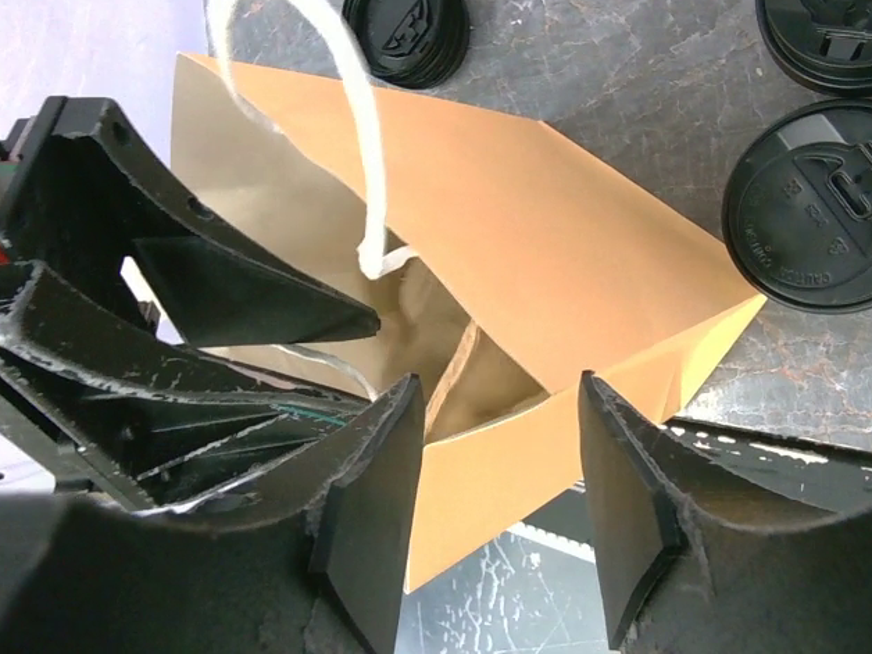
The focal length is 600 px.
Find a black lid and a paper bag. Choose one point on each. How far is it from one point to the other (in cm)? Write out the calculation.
Black lid: pixel (842, 202), depth ≈ 24.3 cm
Paper bag: pixel (564, 282), depth ≈ 21.9 cm
Gap across the image ≈ 12.1 cm
Depth gap = 24.3 - 21.9 = 2.4 cm
Straight-line distance = sqrt(gap across the image^2 + depth gap^2) = sqrt(12.1^2 + 2.4^2) = 12.3 cm
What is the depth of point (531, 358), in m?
0.17
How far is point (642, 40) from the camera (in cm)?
39.9
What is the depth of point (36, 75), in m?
0.65
